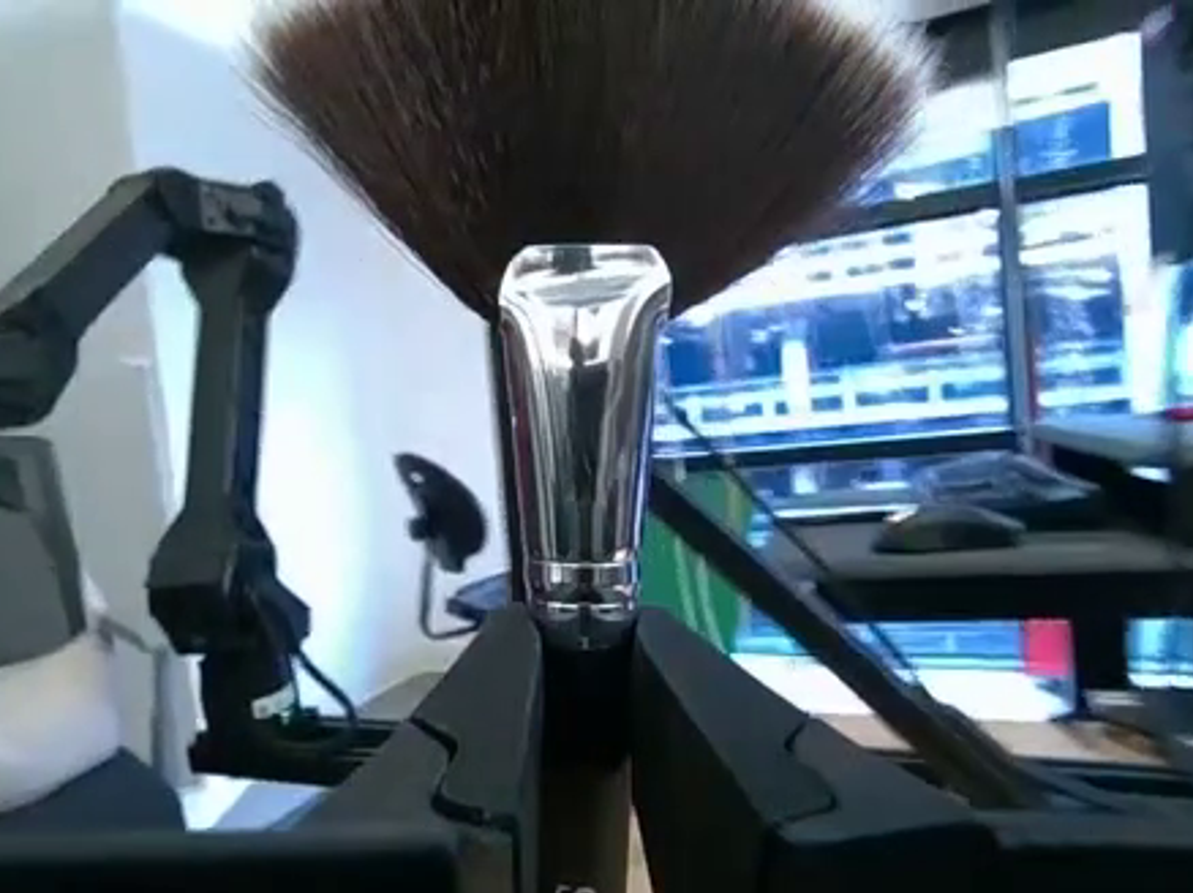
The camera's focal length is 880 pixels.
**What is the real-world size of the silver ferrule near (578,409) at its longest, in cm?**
4 cm

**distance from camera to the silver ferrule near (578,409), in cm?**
9 cm

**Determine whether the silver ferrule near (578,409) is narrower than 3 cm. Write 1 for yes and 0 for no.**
1

